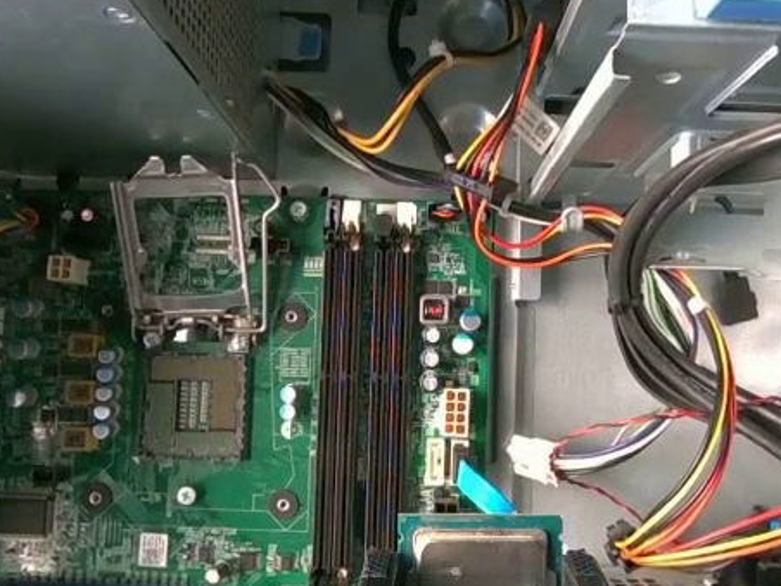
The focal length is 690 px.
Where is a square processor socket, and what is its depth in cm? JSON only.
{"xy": [196, 407], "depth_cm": 27.1}
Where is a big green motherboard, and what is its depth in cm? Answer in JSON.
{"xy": [126, 479], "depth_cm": 26.9}
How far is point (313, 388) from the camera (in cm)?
27.3
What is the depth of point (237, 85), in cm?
23.1
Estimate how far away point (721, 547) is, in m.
0.213
